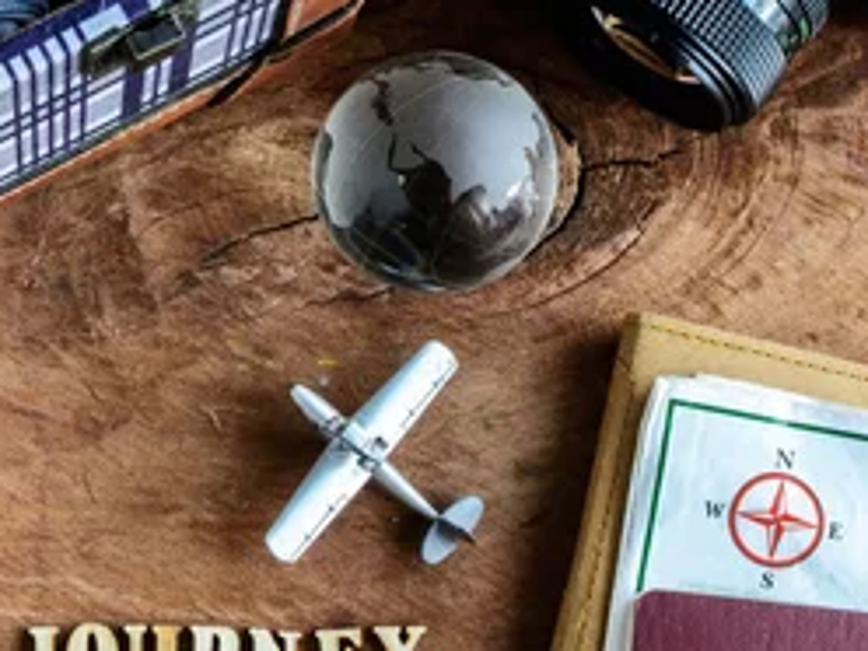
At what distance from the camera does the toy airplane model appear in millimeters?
692 mm
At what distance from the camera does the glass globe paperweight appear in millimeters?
672 mm
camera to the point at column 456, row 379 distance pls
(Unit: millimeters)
709 mm
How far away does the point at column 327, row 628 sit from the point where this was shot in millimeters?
701 mm
